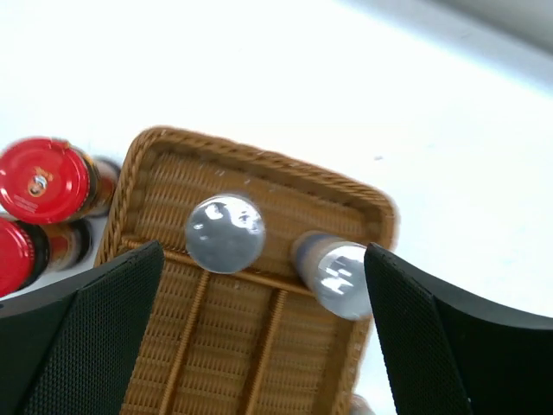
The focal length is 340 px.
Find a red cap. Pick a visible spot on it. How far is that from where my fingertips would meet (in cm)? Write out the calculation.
Where the fingertips would meet: pixel (262, 250), depth ~ 14.9 cm
Red cap: pixel (45, 179), depth ~ 25.0 cm
Forward = object depth - fingertip depth = 25.0 - 14.9 = 10.1 cm
Right of the fingertips ~ -16.6 cm
Down from the fingertips ~ -4.1 cm
Total distance = sqrt(forward**2 + right**2 + down**2) = sqrt(10.1**2 + (-16.6)**2 + (-4.1)**2) = 19.9 cm
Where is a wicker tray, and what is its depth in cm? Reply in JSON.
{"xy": [244, 341], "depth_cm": 40.6}
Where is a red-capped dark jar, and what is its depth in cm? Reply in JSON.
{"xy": [35, 250], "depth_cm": 26.2}
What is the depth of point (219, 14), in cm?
39.8
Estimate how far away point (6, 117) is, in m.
0.367
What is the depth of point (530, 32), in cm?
45.5
